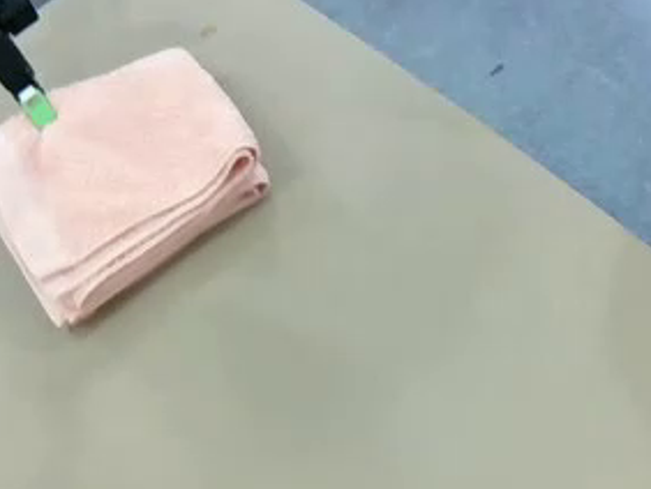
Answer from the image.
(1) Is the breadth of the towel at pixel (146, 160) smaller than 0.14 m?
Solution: No.
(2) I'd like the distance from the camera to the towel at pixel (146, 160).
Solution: 73.4 cm.
